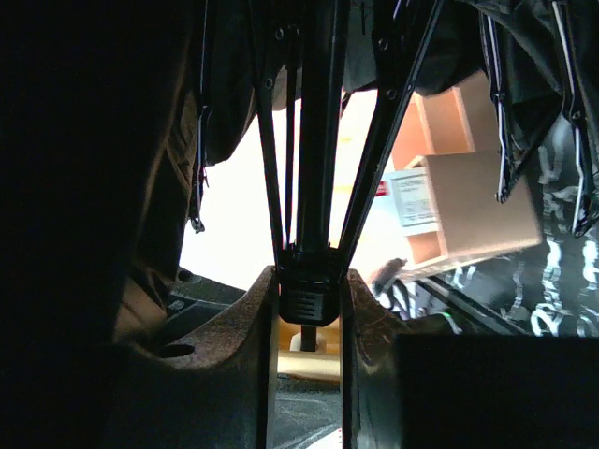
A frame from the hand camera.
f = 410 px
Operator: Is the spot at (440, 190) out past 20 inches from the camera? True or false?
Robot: False.
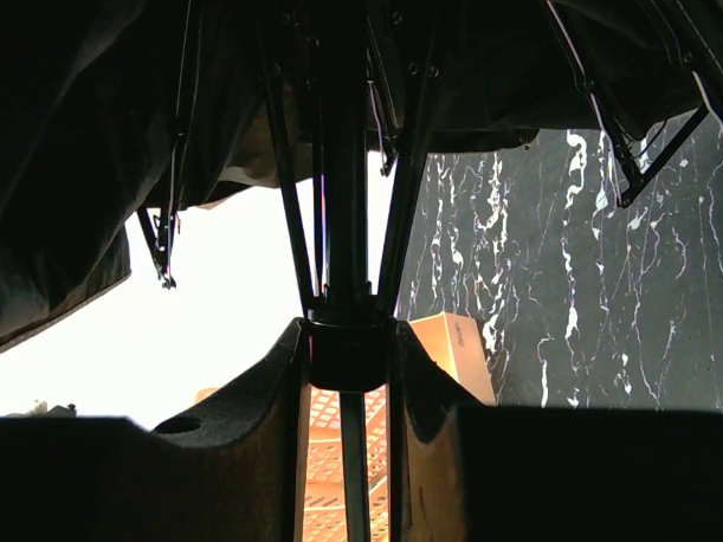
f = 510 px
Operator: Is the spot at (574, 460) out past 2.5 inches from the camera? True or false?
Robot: False.
